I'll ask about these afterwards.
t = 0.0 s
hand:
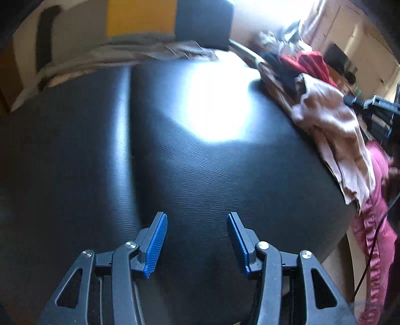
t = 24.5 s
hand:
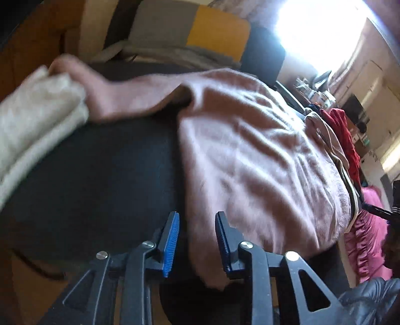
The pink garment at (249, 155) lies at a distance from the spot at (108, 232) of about 20 cm.
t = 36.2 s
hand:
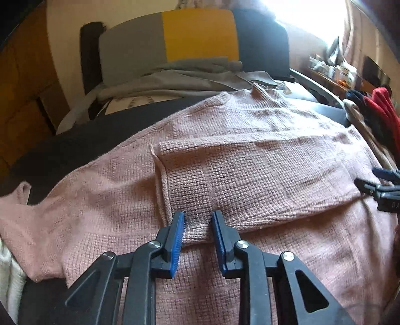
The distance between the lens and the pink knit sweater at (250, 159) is 14 cm.
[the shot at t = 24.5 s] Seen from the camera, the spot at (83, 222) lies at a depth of 12 cm.
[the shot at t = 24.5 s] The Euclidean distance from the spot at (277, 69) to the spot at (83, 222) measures 127 cm.
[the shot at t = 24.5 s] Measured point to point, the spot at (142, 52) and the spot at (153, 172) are 75 cm apart.
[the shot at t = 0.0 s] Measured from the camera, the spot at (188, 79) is 28 cm away.
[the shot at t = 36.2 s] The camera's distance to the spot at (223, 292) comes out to 8 cm.
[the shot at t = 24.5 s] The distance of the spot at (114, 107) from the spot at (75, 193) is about 14 cm.
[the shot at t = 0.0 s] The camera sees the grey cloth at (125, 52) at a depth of 44 cm.
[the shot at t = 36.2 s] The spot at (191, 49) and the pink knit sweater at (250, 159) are 73 cm apart.
